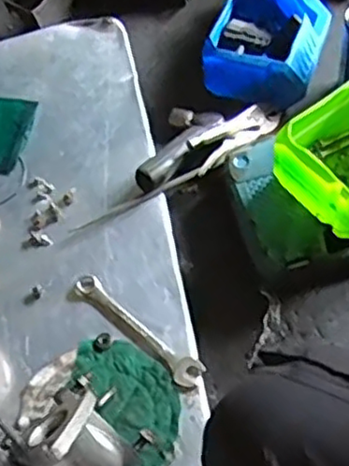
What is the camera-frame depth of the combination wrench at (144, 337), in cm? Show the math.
Edges: (79, 277), (197, 383)
Real span across the view ≈ 19.2 cm
Span in pixels = √((197 − 79)² + (383 − 277)²) = 159 px
Focal length ≈ 670 px
Distance from the camera = focal length × real span / span in pixels = 670 × 19.2 / 159 = 80.9 cm
